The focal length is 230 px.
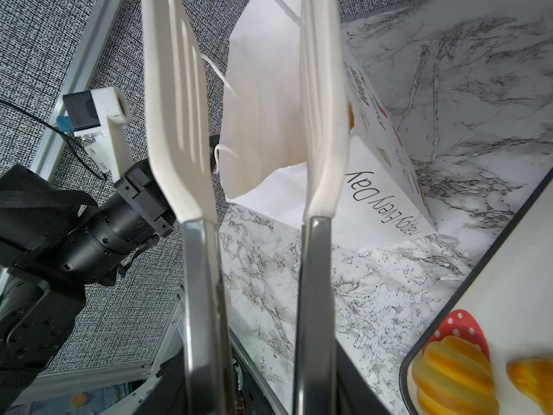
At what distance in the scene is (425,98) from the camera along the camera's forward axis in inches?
14.98

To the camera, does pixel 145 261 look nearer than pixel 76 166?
No

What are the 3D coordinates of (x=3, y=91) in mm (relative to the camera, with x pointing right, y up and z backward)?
(-466, 186, -363)

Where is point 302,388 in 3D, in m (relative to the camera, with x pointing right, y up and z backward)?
(0.007, -0.046, -0.065)

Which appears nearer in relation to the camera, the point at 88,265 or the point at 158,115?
the point at 158,115

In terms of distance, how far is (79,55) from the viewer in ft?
1.278

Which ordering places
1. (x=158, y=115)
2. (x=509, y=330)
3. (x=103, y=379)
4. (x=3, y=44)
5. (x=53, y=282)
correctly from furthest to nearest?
(x=103, y=379) > (x=3, y=44) > (x=509, y=330) > (x=53, y=282) > (x=158, y=115)

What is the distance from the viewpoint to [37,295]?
0.200 metres

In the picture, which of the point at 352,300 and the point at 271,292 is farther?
the point at 271,292

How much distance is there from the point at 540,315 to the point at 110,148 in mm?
455

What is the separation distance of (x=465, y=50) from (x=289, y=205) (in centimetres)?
38.2

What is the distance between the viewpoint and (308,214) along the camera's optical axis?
6.9 centimetres

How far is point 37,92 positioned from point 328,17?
56.8cm

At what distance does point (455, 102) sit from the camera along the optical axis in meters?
0.352

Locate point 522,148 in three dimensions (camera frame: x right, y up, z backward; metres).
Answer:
(0.295, 0.067, -0.295)

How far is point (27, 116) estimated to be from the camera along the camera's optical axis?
39.0cm

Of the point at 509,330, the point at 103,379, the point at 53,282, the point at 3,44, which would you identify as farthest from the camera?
the point at 103,379

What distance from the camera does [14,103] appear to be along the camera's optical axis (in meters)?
0.374

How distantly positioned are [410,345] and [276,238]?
0.280m

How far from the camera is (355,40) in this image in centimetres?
50.9

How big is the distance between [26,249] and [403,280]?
0.423m

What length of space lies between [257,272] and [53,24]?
22.69 inches

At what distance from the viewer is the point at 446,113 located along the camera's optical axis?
1.169 feet
